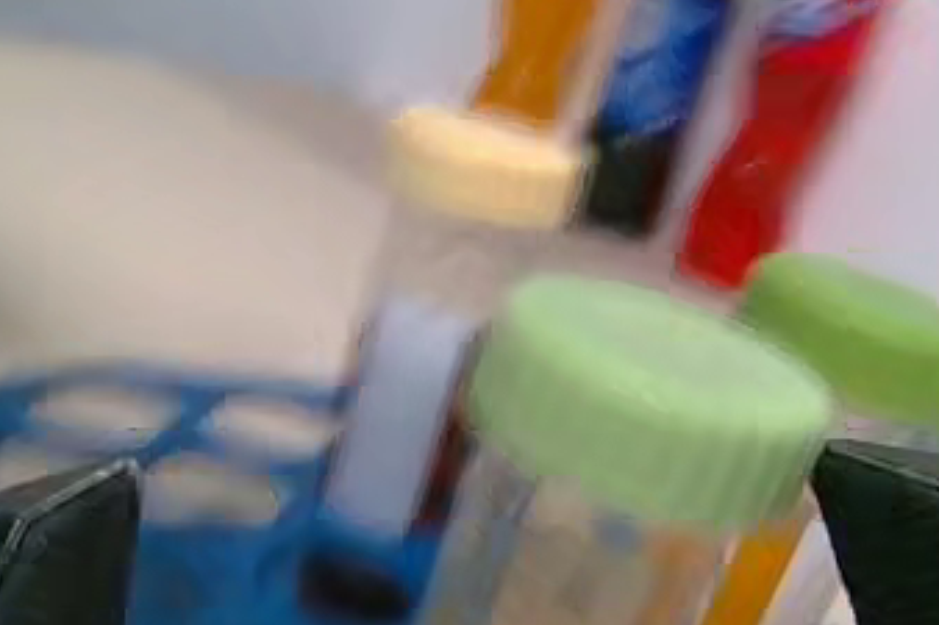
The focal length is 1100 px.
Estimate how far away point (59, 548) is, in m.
0.082
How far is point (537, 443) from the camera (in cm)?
9.9
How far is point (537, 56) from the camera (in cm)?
68.1
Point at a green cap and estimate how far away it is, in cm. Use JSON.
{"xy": [609, 390], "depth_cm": 9.3}
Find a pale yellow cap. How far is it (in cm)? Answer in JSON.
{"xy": [468, 168], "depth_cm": 17.2}
